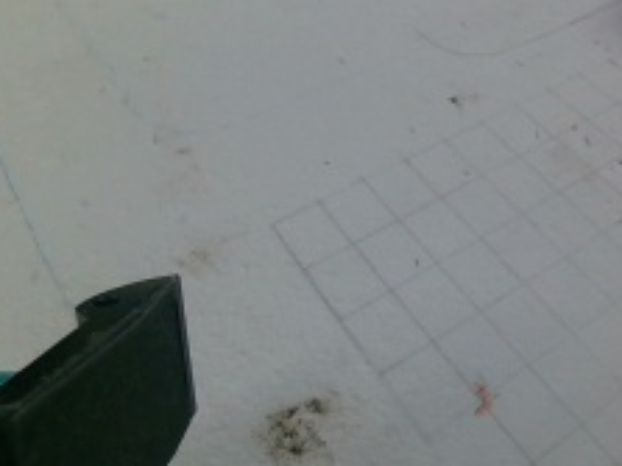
quick check: the point at (99,380) or the point at (520,71) closer to cam? Answer in a sentence.
Answer:
When the point at (99,380) and the point at (520,71) are compared by distance to the camera, the closer is the point at (99,380).
How far away from the viewer does the point at (73,400) sit in cm? Tell me briefly.
Answer:
The point at (73,400) is at a depth of 7.0 cm.
How far is the point at (330,272) beyond the point at (428,464) as seen from the camera in cm? Answer in a sentence.
Answer:
Depth-wise, the point at (330,272) exceeds the point at (428,464) by 4.6 cm.
Which is at a greater distance from the camera, the point at (302,394) or the point at (90,394)? Answer in a sentence.
Answer:
When the point at (302,394) and the point at (90,394) are compared by camera distance, the farther is the point at (302,394).
How far is the point at (73,400) located from the point at (302,394) in cm? Reply in plain English.
Answer:
Straight-line distance, the point at (73,400) to the point at (302,394): 11.7 cm.
